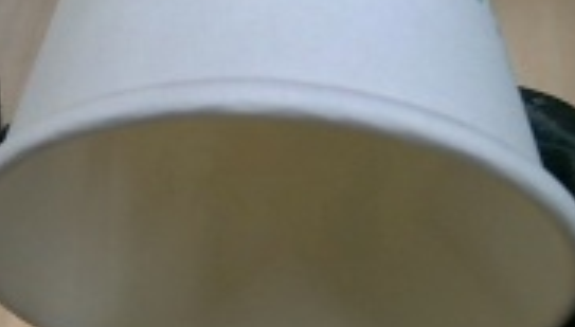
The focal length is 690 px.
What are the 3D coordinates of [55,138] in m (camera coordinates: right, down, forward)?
(-0.019, -0.002, 0.053)

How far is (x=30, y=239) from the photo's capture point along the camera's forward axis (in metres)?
0.066

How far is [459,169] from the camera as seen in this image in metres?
0.058

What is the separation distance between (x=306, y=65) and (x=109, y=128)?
1.6 centimetres

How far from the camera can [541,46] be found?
288mm

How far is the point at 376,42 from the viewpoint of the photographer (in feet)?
0.188

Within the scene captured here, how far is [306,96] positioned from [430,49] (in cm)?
1.5

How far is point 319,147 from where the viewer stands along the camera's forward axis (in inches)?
2.17

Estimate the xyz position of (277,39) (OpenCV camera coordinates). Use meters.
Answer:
(-0.001, -0.010, 0.054)

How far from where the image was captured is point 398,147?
5.5 centimetres

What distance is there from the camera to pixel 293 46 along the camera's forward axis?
54mm

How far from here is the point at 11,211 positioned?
0.205ft

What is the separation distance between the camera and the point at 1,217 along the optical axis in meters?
0.063

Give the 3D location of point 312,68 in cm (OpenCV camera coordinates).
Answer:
(0.2, -0.7, 5.3)
